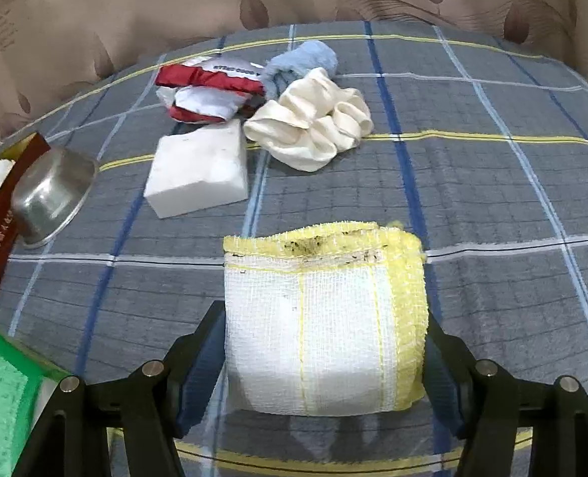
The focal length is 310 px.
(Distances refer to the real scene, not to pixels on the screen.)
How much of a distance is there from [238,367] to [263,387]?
0.01 m

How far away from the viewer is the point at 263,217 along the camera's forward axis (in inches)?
7.83

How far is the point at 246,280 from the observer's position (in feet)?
0.36

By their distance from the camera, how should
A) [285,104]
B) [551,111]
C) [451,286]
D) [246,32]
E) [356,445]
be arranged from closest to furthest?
1. [356,445]
2. [451,286]
3. [285,104]
4. [551,111]
5. [246,32]

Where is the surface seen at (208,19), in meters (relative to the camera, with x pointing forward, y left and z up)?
(0.369, 0.138, 0.328)

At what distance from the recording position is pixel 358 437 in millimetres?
114

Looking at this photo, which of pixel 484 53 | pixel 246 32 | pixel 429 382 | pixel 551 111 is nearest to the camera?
pixel 429 382

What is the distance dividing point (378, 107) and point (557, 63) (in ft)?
1.16

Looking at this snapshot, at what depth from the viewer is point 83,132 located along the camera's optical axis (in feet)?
1.12

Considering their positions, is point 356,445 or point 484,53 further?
point 484,53

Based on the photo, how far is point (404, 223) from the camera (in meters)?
0.18

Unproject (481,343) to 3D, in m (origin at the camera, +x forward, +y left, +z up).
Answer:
(0.127, -0.091, -0.053)

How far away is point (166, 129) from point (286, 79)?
14.6 cm

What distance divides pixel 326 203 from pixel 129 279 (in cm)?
14.2

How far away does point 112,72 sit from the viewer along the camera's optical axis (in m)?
0.42

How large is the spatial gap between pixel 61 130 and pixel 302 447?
53.0 cm

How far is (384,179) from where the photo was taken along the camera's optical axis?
20.0 cm

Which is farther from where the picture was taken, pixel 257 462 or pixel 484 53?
pixel 484 53

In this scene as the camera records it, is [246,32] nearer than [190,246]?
No

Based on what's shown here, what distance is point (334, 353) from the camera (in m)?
0.10

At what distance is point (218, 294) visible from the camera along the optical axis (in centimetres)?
17.1

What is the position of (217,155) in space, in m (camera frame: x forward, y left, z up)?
(0.203, 0.053, 0.057)

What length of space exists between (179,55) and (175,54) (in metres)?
0.01
